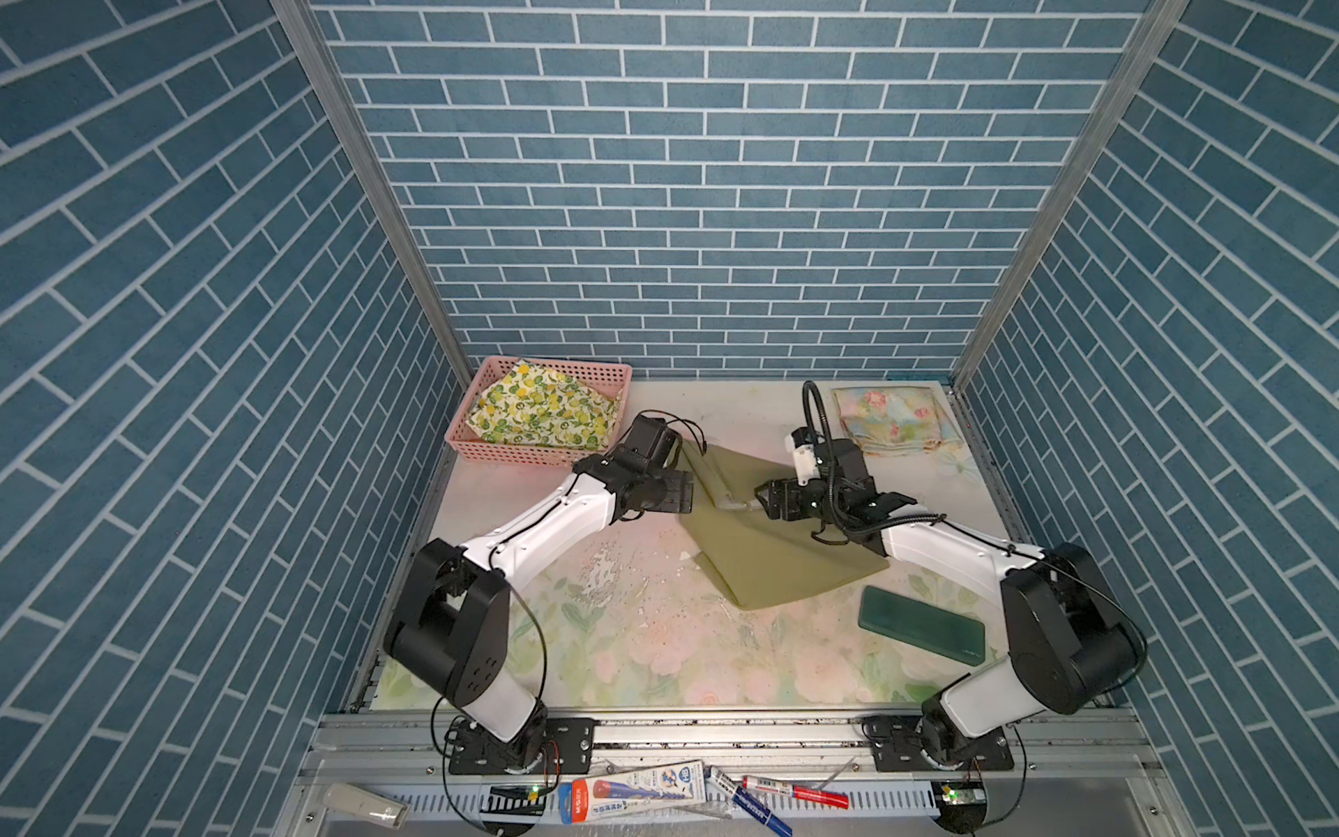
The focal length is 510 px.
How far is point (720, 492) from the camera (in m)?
0.97
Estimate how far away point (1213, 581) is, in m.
0.66
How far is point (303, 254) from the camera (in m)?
0.75
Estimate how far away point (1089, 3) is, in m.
0.73
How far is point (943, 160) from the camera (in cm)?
88.7
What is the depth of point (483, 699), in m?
0.54
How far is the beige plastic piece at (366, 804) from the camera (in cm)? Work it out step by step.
Edge pixels: (324, 789), (407, 818)
Real span ≈ 11.5 cm
Span in the image = √((407 − 324)² + (818 − 789)²) = 88 px
Depth = focal length × real span / span in the image = 510 × 11.5 / 88 = 66.6 cm
